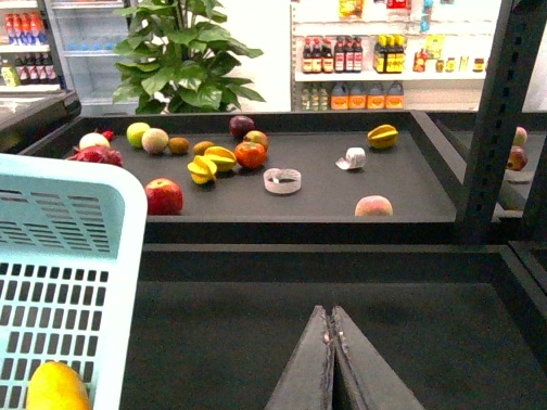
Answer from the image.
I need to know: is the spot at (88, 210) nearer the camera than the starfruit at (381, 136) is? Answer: Yes
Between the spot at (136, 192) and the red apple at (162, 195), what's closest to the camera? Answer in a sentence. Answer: Checking the spot at (136, 192) against the red apple at (162, 195), the one with less depth is the spot at (136, 192).
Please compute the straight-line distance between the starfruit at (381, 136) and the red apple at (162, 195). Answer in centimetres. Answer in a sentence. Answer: As the crow flies, the starfruit at (381, 136) to the red apple at (162, 195) is 65.4 centimeters.
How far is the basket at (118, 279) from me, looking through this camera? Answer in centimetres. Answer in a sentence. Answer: The basket at (118, 279) sits 32.5 centimeters from the camera.
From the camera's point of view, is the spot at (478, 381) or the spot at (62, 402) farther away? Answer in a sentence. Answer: When the spot at (62, 402) and the spot at (478, 381) are compared by camera distance, the farther is the spot at (478, 381).
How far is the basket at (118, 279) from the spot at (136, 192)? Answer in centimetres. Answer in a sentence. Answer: The distance of the basket at (118, 279) from the spot at (136, 192) is about 7.4 centimeters.
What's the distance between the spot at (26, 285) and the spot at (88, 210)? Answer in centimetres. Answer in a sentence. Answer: The segment joining the spot at (26, 285) and the spot at (88, 210) has a length of 17.5 centimeters.
